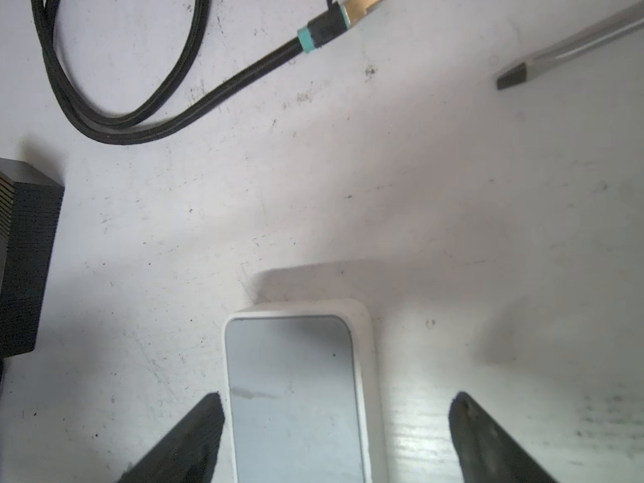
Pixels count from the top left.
what sideways direction should the black ribbed power brick located at x=6, y=259 move in to be centred in the image horizontally? right
The black ribbed power brick located at x=6, y=259 is where the switch located at x=298, y=390 has to end up. Which way does it move, left or right? left
vertically in the picture, does the black ribbed power brick located at x=6, y=259 go down or up to reach the switch located at x=298, y=390? down
If the robot picked up the switch located at x=298, y=390 and carried it to the black ribbed power brick located at x=6, y=259, would that object end up farther from the camera or closer to it than where it started? farther
